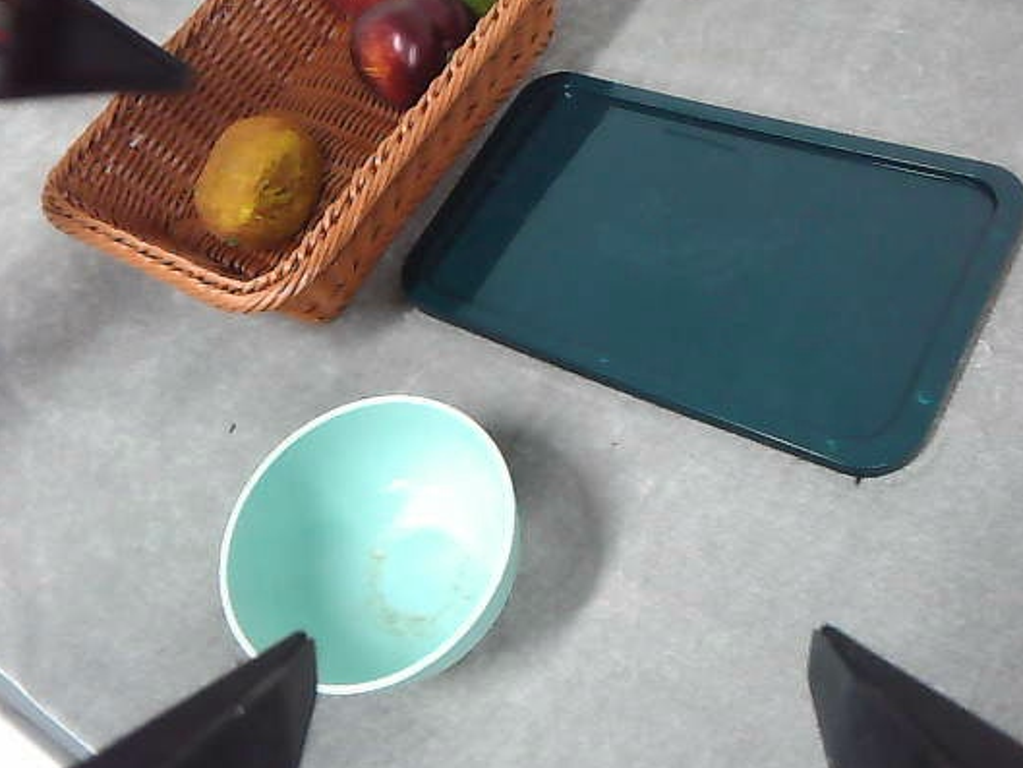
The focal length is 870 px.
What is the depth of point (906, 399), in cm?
35.9
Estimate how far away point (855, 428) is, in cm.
36.0
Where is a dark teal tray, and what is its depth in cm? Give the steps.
Position in the image: (722, 258)
Opposite edges: (476, 155), (974, 340)
Size in the image = sqrt((974 - 476)^2 + (340 - 155)^2) = 531 px
Physical size ≈ 27.1 cm
Distance = focal length * physical size / size in the image = 870 * 27.1 / 531 = 44.4 cm
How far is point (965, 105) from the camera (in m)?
0.423
